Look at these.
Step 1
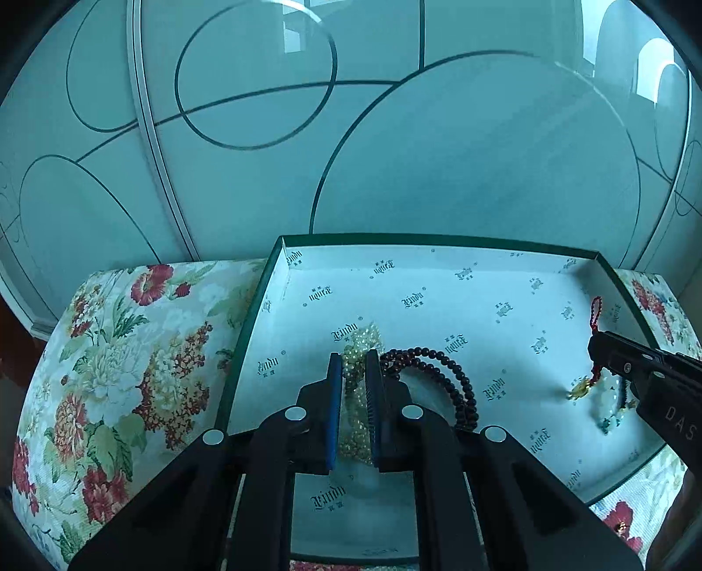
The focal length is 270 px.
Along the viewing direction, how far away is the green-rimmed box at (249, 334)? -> 0.152 metres
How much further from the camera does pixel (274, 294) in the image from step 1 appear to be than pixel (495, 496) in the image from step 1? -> 0.152 metres
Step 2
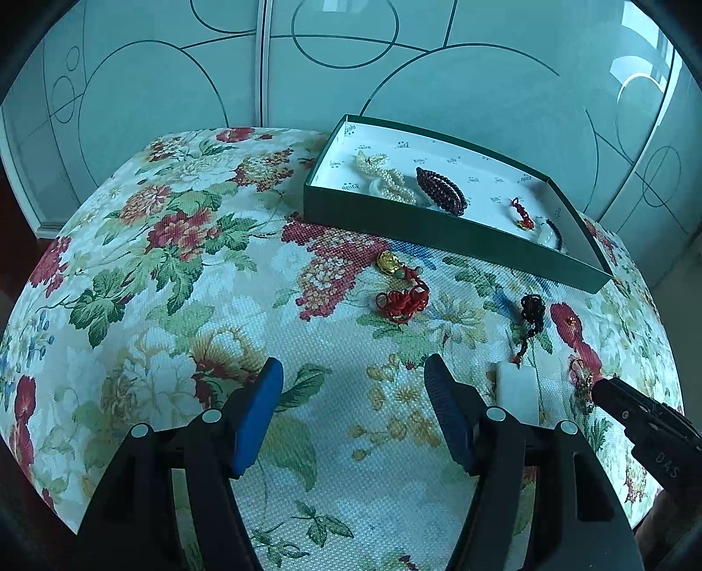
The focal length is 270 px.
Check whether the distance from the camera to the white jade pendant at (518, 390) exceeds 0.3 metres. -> no
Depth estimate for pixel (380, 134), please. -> 0.322 metres
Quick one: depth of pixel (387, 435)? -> 0.125 metres
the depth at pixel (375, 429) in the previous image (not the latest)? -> 0.070 metres
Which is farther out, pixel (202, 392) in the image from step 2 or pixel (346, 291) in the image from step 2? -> pixel (346, 291) in the image from step 2
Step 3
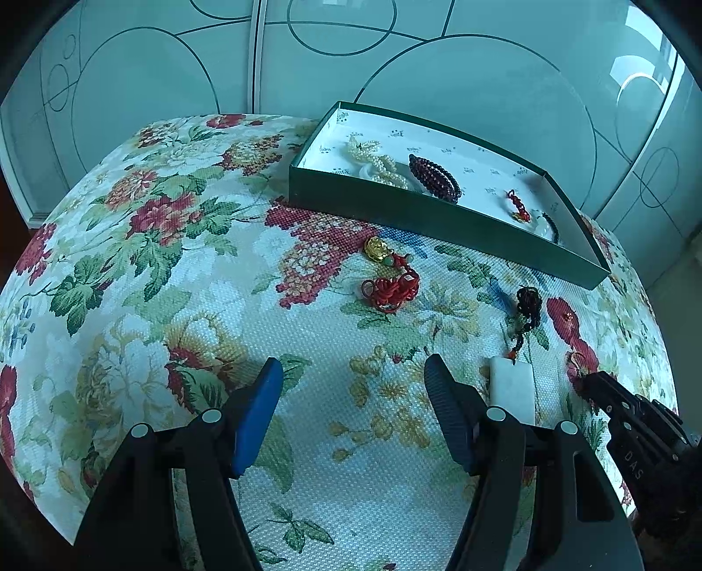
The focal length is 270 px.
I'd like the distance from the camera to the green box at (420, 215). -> 0.186 metres
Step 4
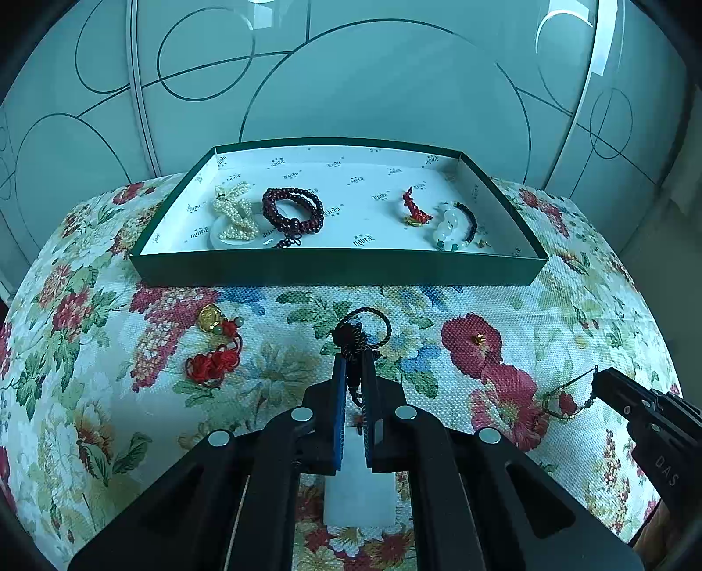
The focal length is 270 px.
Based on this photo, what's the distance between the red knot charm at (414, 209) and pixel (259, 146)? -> 0.210 metres
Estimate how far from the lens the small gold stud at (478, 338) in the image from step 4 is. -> 0.168 metres
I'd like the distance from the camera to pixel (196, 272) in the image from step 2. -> 0.168 metres
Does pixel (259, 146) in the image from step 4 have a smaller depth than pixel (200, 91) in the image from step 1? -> no
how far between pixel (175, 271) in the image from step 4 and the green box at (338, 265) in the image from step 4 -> 0.118 metres
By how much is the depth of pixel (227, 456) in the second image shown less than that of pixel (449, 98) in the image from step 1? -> 0.111 metres
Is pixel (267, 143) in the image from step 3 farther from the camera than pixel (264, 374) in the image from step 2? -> yes
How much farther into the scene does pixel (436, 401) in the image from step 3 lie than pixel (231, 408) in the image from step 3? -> 0.020 metres
